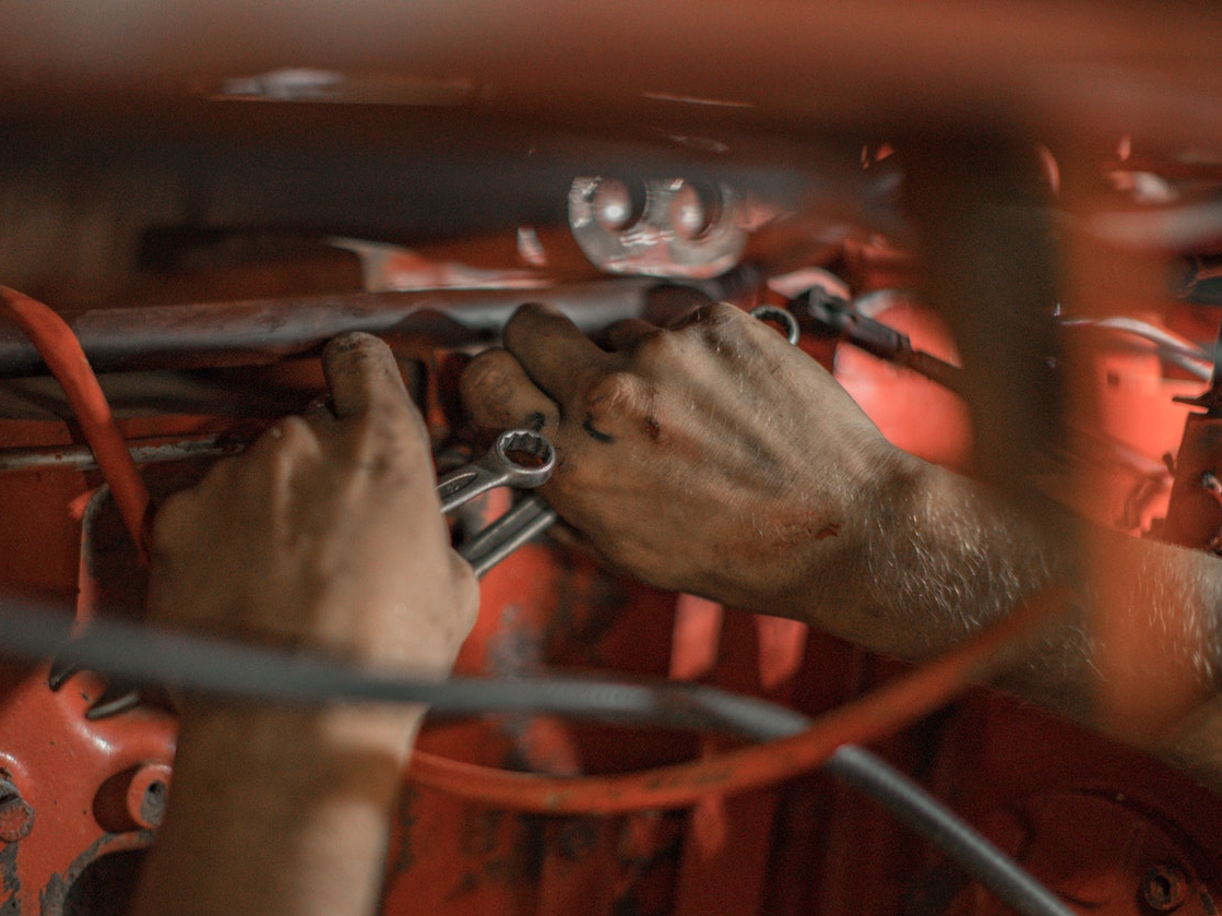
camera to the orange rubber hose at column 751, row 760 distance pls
approx. 13.8 in
